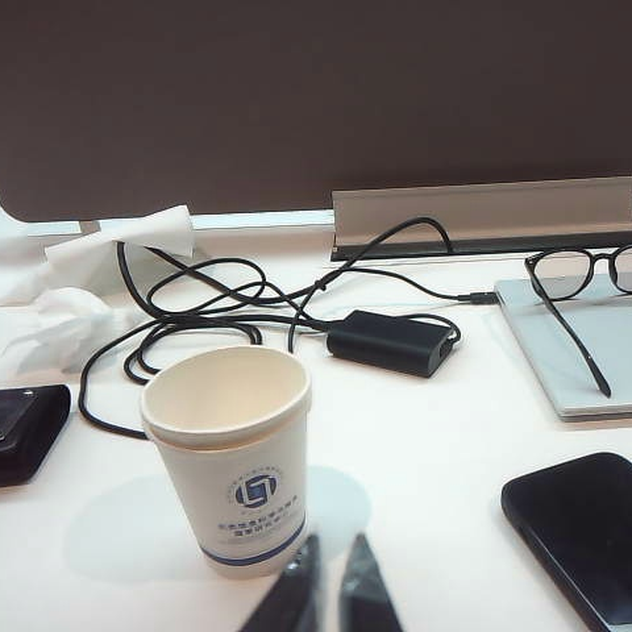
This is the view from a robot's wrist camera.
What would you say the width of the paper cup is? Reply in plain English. The real-world width of the paper cup is close to 2.4 in.
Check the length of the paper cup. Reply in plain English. The longest side of the paper cup is approximately 4.3 in.
